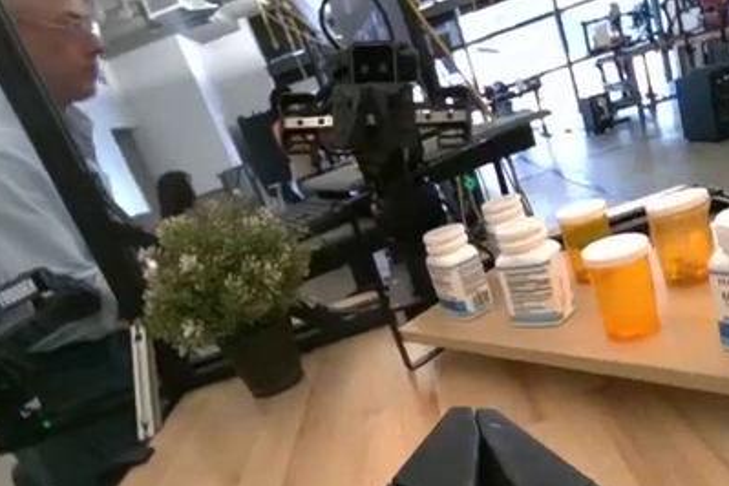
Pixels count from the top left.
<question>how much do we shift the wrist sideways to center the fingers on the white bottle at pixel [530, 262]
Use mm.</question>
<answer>Estimate: 73 millimeters to the right.</answer>
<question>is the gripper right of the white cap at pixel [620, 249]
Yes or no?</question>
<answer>No</answer>
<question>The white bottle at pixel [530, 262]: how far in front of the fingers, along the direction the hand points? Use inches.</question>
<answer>Looks like 13.9 inches.</answer>
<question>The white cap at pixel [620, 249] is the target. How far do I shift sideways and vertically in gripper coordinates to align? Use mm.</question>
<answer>Shift 119 millimeters to the right and 33 millimeters down.</answer>
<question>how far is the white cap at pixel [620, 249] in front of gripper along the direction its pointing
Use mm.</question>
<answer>Around 286 millimeters forward.</answer>
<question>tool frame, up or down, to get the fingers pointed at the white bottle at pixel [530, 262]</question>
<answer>Move the gripper down.</answer>
